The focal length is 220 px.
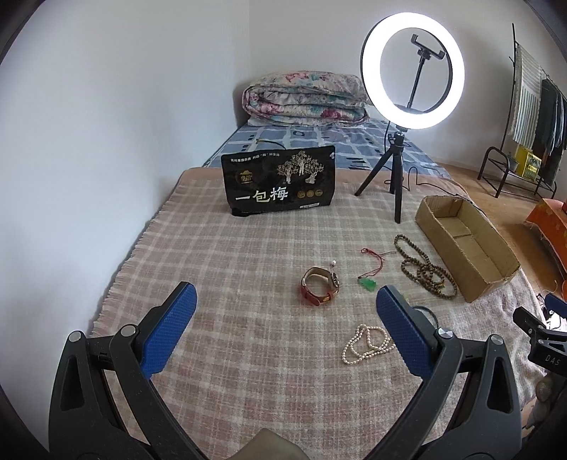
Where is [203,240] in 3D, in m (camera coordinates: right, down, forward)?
(-0.161, 0.033, 0.415)

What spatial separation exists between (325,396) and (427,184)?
67.2 cm

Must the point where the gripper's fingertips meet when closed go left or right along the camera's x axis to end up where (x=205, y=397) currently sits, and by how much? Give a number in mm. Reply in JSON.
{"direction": "left", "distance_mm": 98}

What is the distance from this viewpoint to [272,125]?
1.137m

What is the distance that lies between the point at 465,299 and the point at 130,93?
0.789 metres

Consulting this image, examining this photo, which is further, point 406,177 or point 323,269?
point 406,177

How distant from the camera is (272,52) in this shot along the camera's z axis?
123.0cm

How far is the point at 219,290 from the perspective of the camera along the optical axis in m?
0.325

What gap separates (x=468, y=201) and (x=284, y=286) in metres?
0.504

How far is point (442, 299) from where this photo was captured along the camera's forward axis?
28.7cm

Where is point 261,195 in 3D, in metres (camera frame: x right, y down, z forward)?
(-0.048, -0.059, 0.454)

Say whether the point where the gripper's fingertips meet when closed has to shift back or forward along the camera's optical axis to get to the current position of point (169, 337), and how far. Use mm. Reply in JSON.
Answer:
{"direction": "back", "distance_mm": 55}

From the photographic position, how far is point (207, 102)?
28.59 inches

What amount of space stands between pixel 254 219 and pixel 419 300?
1.181 feet

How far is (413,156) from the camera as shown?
85.1 centimetres

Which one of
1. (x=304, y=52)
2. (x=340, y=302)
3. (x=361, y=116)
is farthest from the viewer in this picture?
(x=304, y=52)

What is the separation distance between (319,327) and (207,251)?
24.2 centimetres

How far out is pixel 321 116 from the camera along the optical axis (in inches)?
43.40

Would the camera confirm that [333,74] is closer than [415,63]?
Yes

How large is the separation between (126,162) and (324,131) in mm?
962

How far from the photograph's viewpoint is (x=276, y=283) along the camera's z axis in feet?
1.111

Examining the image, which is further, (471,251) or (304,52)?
(304,52)

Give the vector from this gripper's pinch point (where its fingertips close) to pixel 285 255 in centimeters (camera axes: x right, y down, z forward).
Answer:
(0.3, 2.2, 25.6)

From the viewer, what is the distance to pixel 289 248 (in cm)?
40.0

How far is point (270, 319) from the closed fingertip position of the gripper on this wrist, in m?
0.190

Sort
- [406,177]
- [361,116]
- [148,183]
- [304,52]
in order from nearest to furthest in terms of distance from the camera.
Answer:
1. [148,183]
2. [406,177]
3. [361,116]
4. [304,52]

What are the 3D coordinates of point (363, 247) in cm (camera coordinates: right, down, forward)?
(15.1, 4.5, 39.8)
